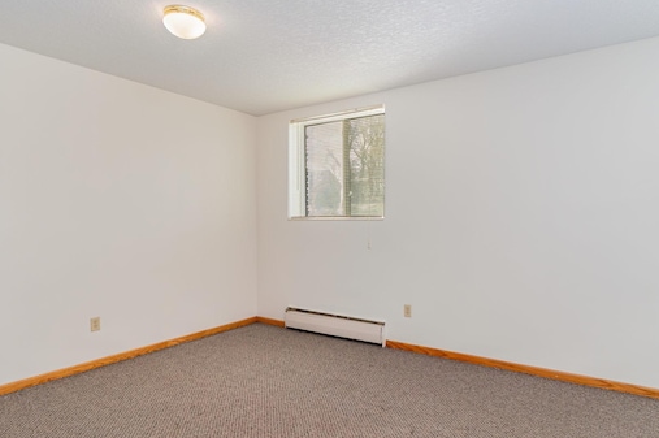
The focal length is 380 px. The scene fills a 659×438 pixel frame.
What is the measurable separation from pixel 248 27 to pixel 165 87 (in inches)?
60.2

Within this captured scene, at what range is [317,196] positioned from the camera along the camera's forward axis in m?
4.25

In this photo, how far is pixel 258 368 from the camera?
3072mm

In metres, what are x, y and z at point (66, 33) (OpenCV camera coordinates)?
(-1.66, -1.18, 2.58)

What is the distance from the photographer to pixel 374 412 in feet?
7.51

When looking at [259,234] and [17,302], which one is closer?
[17,302]

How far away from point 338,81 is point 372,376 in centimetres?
245

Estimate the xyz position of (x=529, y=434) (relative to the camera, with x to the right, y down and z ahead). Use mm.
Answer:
(1086, 1168, 1994)

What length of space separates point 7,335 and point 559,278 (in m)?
3.91

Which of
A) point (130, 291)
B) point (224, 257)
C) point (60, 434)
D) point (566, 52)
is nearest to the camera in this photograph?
point (60, 434)

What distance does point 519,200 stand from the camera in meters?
2.92

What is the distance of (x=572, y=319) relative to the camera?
106 inches

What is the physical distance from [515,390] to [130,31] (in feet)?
11.3

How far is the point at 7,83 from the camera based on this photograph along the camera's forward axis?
277 cm

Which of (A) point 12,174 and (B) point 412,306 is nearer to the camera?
(A) point 12,174

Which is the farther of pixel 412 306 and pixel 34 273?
pixel 412 306

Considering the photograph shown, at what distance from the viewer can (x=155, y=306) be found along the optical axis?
3601 mm

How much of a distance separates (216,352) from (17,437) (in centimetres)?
150

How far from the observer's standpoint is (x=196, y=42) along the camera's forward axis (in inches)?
104

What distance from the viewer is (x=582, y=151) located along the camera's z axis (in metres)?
2.65

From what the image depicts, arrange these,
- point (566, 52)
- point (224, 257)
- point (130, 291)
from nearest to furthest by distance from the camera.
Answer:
point (566, 52) < point (130, 291) < point (224, 257)

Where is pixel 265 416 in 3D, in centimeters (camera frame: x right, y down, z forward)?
(-37, 117, 228)

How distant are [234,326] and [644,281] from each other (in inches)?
147
